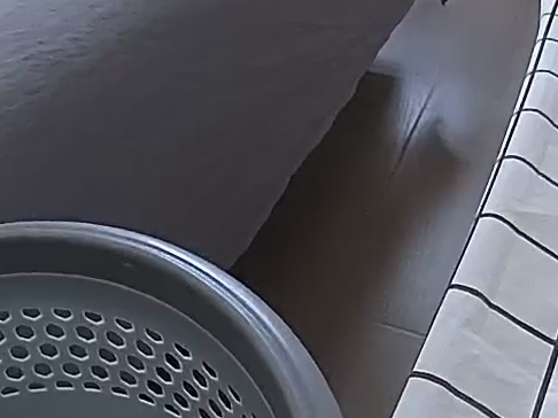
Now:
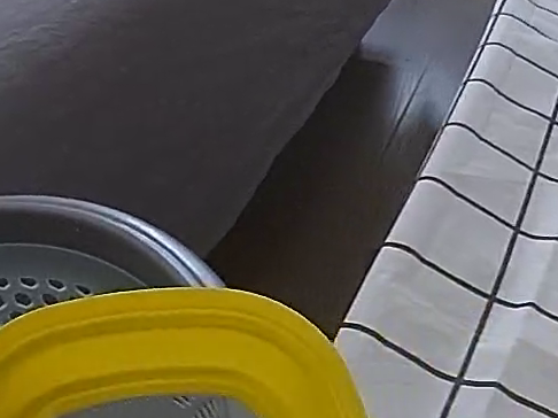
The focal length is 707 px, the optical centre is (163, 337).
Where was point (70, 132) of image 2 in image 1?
[95, 148]
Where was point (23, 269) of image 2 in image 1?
[55, 299]
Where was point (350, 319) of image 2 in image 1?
[420, 367]
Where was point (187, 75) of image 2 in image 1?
[212, 89]
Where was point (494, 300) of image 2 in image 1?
out of view
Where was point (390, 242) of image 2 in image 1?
[458, 285]
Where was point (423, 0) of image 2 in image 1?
[433, 14]
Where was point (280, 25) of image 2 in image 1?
[302, 39]
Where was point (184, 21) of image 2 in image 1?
[210, 33]
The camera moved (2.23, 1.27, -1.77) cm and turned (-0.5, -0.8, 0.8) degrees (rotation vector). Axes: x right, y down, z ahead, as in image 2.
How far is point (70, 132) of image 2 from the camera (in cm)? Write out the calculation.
Match in image 1: (95, 148)
Lens distortion: too large to triangulate
Depth ≈ 44.0 cm
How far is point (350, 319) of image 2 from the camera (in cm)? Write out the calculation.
Match in image 1: (420, 367)
Lens distortion: too large to triangulate
Depth ≈ 23.2 cm
